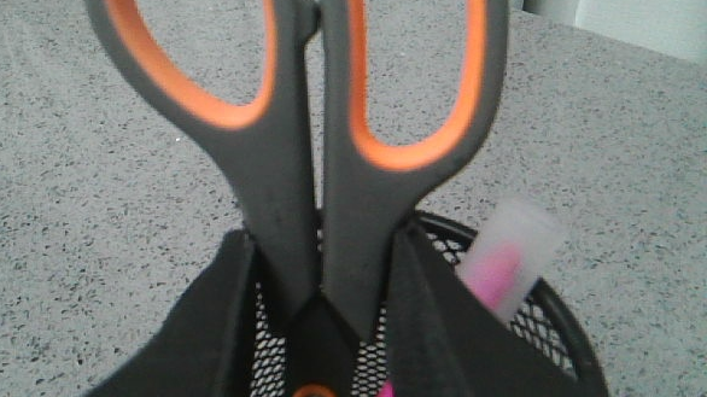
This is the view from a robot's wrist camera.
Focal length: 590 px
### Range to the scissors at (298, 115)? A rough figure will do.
The scissors at (298, 115) sits about 9 cm away.

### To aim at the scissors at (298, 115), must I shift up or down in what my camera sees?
I'd say up.

